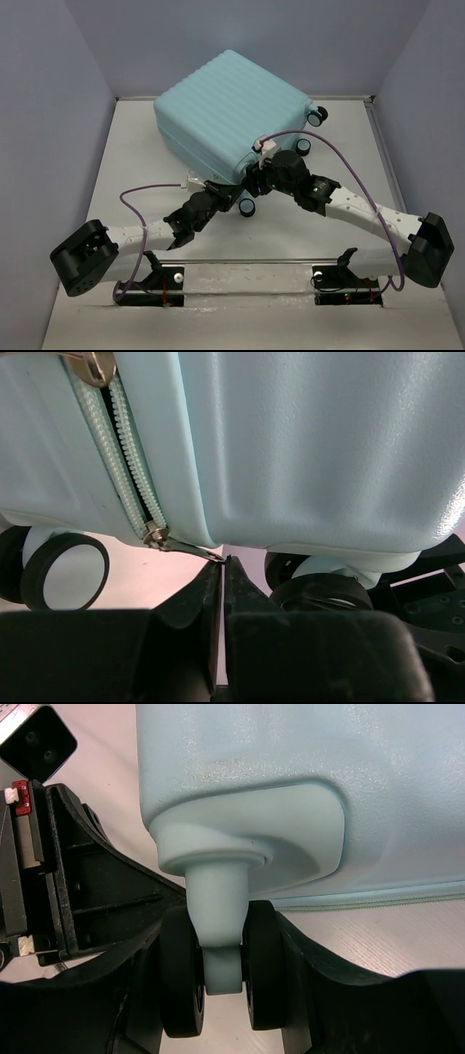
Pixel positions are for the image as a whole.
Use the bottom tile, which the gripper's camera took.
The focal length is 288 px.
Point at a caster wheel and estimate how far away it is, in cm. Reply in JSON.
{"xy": [181, 980], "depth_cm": 8.6}
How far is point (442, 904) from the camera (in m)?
0.285
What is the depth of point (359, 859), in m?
0.125
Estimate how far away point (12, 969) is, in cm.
36.7
